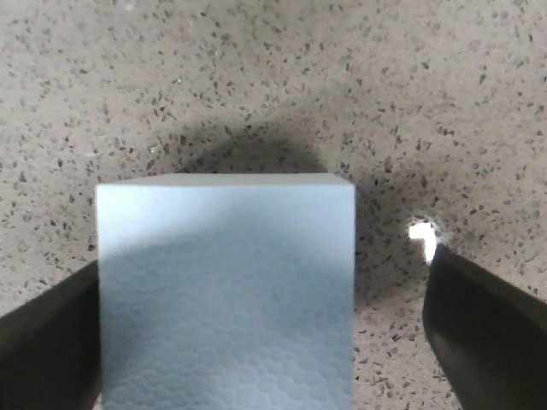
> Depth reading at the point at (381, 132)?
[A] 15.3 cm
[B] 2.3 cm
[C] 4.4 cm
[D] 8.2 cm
[A]
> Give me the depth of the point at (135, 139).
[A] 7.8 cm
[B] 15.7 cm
[B]
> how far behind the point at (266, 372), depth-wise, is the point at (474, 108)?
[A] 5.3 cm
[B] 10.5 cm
[A]
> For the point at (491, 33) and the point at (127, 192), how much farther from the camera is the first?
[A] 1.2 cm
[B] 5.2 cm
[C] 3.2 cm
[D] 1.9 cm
[B]
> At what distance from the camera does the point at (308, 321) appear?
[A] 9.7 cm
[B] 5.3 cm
[A]
